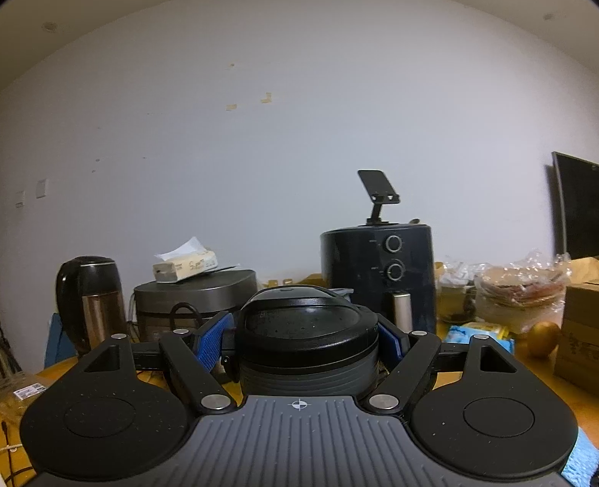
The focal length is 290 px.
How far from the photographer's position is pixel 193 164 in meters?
0.996

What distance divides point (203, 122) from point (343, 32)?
739 millimetres

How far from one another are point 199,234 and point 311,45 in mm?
912

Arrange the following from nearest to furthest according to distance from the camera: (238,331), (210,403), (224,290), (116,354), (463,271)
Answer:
(210,403) → (116,354) → (238,331) → (224,290) → (463,271)

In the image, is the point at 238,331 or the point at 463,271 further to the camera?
the point at 463,271

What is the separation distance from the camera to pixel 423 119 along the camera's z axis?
3.323 feet

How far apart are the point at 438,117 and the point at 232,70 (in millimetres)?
879

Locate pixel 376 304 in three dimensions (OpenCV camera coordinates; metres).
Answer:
(0.155, 0.121, 0.552)

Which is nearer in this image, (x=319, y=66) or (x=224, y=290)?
(x=224, y=290)

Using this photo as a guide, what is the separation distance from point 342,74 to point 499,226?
92.6 centimetres

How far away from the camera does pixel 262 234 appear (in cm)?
100.1

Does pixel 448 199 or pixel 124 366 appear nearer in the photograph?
pixel 124 366

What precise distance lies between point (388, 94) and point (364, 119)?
17.1 centimetres

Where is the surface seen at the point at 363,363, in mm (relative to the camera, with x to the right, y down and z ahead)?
(25, 46, 100)

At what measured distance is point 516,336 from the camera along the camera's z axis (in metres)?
0.486

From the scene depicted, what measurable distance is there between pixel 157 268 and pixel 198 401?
0.571 meters

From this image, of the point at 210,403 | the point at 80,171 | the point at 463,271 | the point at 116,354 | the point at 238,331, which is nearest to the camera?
the point at 210,403

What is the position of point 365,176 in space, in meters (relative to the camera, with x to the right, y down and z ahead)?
(0.150, -0.154, 0.629)

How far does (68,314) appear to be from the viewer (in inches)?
17.36

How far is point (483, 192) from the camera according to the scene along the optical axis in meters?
1.018

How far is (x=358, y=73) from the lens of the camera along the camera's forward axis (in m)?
1.008

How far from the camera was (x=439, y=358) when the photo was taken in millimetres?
95

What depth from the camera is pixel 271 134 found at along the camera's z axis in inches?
39.46
